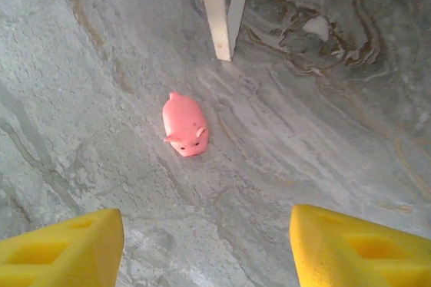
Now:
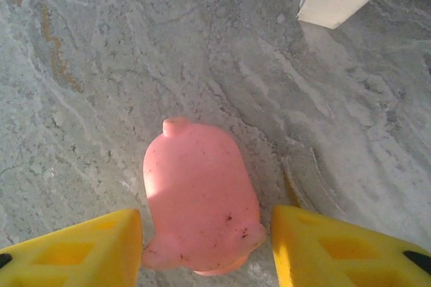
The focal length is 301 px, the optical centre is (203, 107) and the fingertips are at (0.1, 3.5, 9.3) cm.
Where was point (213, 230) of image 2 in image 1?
[189, 128]
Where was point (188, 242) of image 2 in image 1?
[179, 133]
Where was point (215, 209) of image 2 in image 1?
[189, 121]
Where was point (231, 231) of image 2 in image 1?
[196, 129]
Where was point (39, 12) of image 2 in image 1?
[115, 63]
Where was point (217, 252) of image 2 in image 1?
[191, 137]
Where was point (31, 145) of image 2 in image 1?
[110, 119]
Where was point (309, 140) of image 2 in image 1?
[227, 104]
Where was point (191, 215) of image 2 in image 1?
[181, 124]
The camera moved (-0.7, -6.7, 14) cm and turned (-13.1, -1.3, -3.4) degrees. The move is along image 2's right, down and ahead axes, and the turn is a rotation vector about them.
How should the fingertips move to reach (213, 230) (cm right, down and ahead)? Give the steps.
Same point in image 1: (189, 128)
Lens distortion: small
Corrected for the turn = (189, 128) rotated by (13.1, 1.3, 3.4) degrees = (197, 58)
Disparity in y = 58 - 230 = -172 px
Pixels from centre = 58 - 107 = -49 px
Depth = (focal length · move down - pixels from centre · move ahead) / disparity = (301 · (-6.7) - (-49) · 14) / (-172) = (-2016.7 - (-686)) / (-172) = -1330.7 / (-172) = 7.7 cm
Right of the camera = (x - centre x) · depth / focal length = (213 - 203) · 7.7 / 301 = 0.3 cm
Down from the camera = (y - centre y) · depth / focal length = (230 - 107) · 7.7 / 301 = 3.1 cm
Offset = (right, down, depth) - fingertips = (0.3, 3.1, 7.7) - (0.1, 3.5, 9.3) = (0.2, -0.4, -1.6) cm
If I closed now, would that point be between the fingertips? maybe
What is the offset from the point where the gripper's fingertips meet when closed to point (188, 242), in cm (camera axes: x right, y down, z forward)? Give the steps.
Same point in image 1: (179, 133)
Lens distortion: small
Corrected for the turn = (179, 133) rotated by (13.1, 1.3, 3.4) degrees = (186, 63)
Disparity in y = 63 - 242 = -179 px
Pixels from centre = 63 - 107 = -44 px
Depth = (focal length · move down - pixels from centre · move ahead) / disparity = (301 · (-6.7) - (-44) · 14) / (-179) = (-2016.7 - (-616)) / (-179) = -1400.7 / (-179) = 7.8 cm
Right of the camera = (x - centre x) · depth / focal length = (188 - 203) · 7.8 / 301 = -0.4 cm
Down from the camera = (y - centre y) · depth / focal length = (242 - 107) · 7.8 / 301 = 3.5 cm
Offset = (right, down, depth) - fingertips = (-0.4, 3.5, 7.8) - (0.1, 3.5, 9.3) = (-0.5, 0.0, -1.5) cm
If I closed now, would that point be between the fingertips? yes
